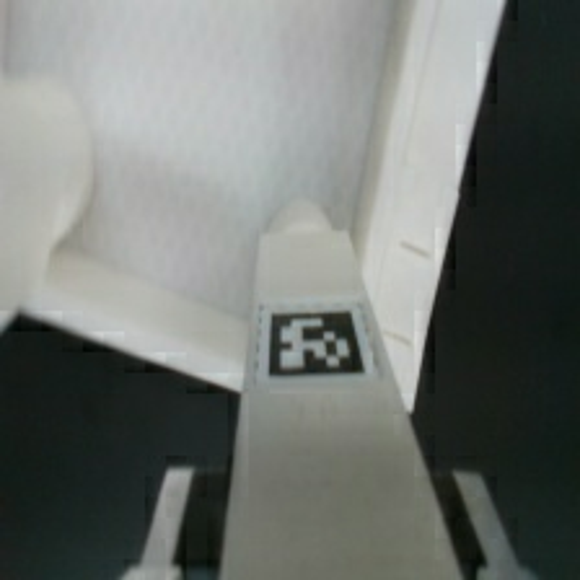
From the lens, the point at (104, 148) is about 16.1 cm away.
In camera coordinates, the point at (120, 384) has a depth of 18.1 cm.
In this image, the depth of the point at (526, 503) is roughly 19.9 cm.
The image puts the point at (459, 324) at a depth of 18.1 cm.
